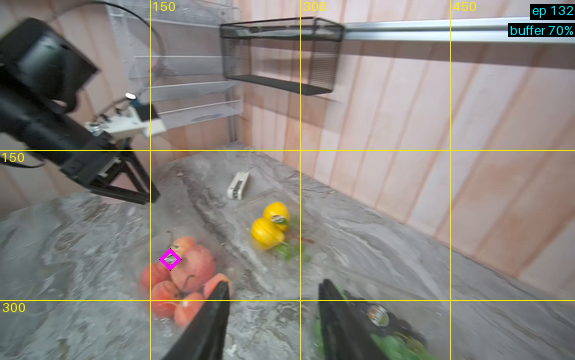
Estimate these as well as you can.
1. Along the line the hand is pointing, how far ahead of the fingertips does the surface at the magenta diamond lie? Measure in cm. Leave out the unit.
19.3
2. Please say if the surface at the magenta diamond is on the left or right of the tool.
left
